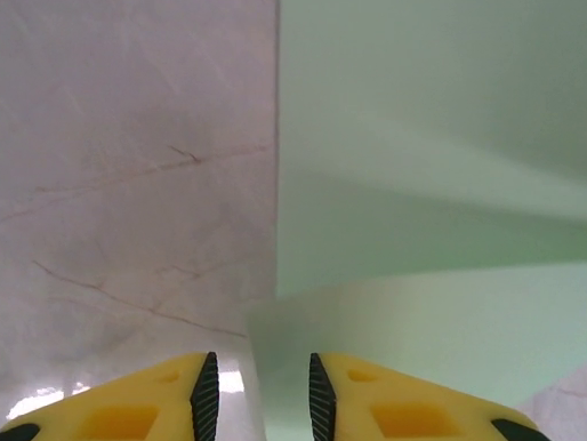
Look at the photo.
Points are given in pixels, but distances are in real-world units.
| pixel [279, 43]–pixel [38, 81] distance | 58 mm |
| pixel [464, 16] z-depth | 126 mm |
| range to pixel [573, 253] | 149 mm |
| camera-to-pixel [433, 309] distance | 137 mm |
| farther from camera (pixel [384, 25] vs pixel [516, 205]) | pixel [516, 205] |
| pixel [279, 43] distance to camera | 112 mm |
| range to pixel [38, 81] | 97 mm |
